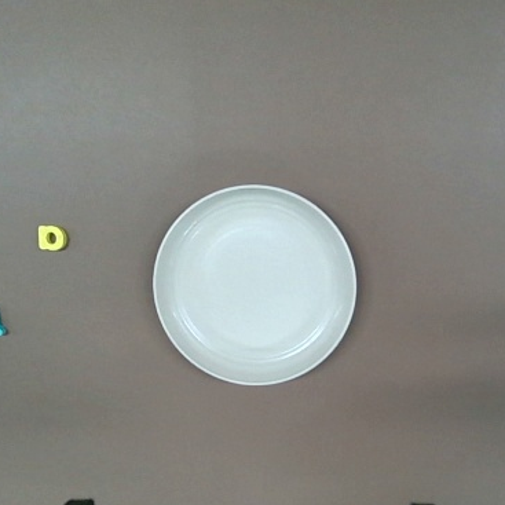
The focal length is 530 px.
**Question:** What's the depth of the beige plate in this frame? No need to be exact. Say it as you would aloud.
**Answer:** Fifty-four centimetres

**Question:** Confirm or deny: the beige plate is wider than 30 centimetres.
**Answer:** No

